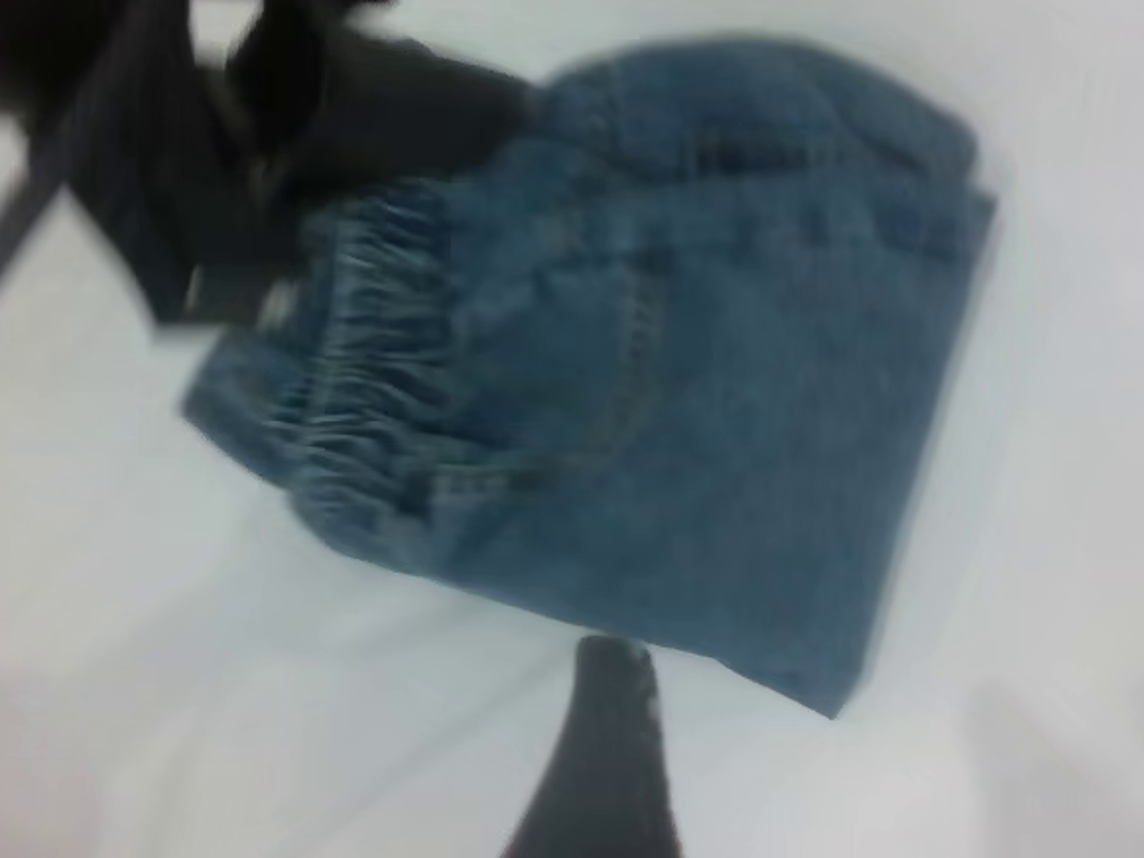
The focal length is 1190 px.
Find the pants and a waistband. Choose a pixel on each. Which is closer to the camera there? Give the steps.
Pants: pixel (711, 367), depth ≈ 39.2 cm
Waistband: pixel (367, 357), depth ≈ 44.7 cm
Comparison: 39.2 < 44.7
Answer: pants
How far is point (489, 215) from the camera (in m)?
0.445
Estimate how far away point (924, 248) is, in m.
0.388
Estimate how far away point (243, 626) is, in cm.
49.8
